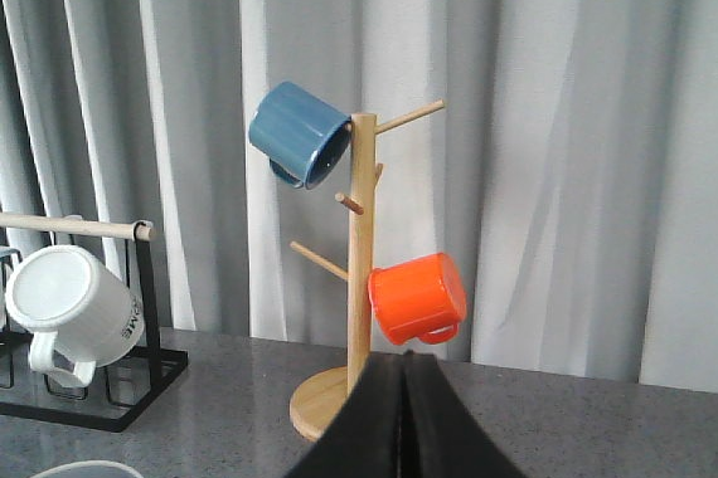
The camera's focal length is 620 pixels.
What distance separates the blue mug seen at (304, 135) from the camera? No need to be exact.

52 cm.

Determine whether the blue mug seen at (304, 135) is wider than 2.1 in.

Yes.

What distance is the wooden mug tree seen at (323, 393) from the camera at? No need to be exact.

62 cm.

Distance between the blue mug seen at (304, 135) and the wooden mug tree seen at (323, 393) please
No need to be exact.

26 cm.

